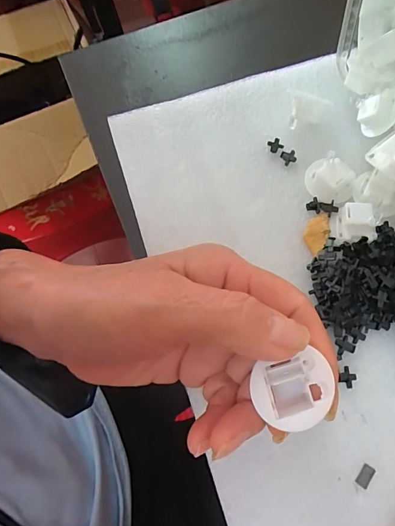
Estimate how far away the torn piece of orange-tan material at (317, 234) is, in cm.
22.9
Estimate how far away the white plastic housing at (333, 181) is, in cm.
23.5
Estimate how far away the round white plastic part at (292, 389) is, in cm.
14.8
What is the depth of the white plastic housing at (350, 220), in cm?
22.4
